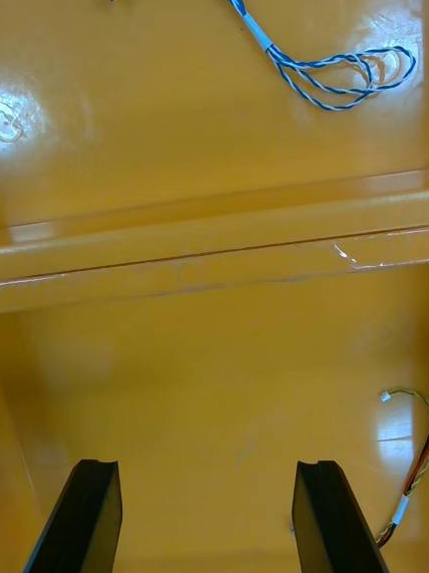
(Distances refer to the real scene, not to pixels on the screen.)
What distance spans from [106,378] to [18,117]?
16.7cm

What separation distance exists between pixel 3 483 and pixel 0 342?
0.323 feet

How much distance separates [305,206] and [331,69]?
0.10m

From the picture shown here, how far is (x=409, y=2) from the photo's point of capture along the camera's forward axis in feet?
0.64

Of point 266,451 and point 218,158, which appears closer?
point 218,158

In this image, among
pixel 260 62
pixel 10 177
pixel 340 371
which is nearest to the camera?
pixel 260 62

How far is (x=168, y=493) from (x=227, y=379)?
103 millimetres

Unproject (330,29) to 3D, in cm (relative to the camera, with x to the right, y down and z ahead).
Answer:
(6.0, -13.3, 20.0)

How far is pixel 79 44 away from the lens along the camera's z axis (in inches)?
8.08

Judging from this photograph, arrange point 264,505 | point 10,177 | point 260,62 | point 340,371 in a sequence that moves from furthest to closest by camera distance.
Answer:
1. point 264,505
2. point 340,371
3. point 10,177
4. point 260,62

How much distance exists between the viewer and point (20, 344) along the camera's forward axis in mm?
256

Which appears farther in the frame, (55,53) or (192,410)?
(192,410)

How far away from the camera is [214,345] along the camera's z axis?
251mm

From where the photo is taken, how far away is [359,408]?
0.857ft

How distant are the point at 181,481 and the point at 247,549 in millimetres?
79

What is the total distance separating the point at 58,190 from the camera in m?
0.23

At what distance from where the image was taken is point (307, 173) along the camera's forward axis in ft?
0.73

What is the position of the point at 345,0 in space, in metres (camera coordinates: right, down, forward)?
(0.067, -0.145, 0.196)

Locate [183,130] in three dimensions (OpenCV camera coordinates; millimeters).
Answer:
(-17, -87, 216)

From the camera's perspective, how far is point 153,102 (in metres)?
0.21

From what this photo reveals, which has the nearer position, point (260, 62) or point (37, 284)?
point (37, 284)

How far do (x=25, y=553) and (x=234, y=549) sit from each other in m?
0.15

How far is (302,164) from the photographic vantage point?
220mm
